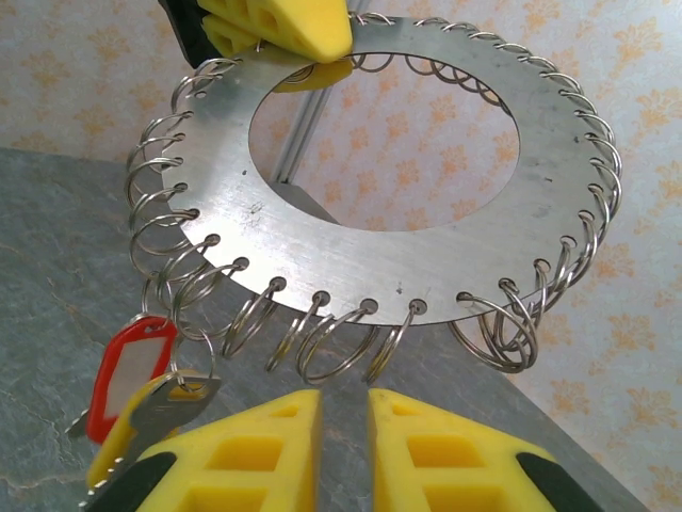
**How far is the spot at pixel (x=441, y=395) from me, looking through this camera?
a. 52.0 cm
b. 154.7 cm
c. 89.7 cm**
a. 52.0 cm

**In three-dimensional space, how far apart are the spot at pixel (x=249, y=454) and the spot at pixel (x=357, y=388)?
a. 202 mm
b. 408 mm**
b. 408 mm

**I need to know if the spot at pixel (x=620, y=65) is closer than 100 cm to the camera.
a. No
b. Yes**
b. Yes

